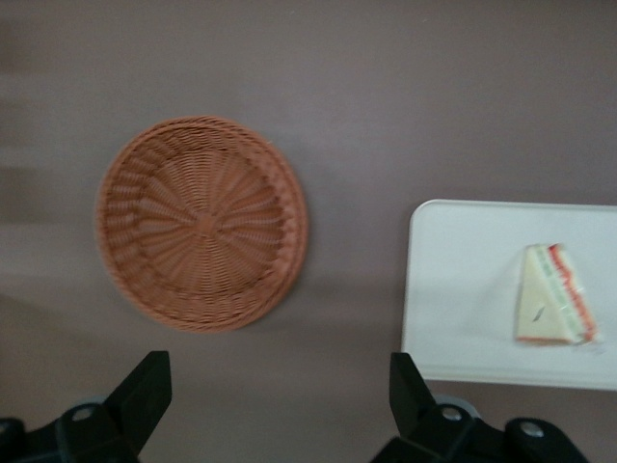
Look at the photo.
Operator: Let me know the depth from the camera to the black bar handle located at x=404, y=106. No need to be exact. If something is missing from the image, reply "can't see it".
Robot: can't see it
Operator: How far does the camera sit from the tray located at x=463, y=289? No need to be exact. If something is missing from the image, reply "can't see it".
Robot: Approx. 0.54 meters.
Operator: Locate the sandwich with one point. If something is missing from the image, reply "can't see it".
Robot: x=552, y=297
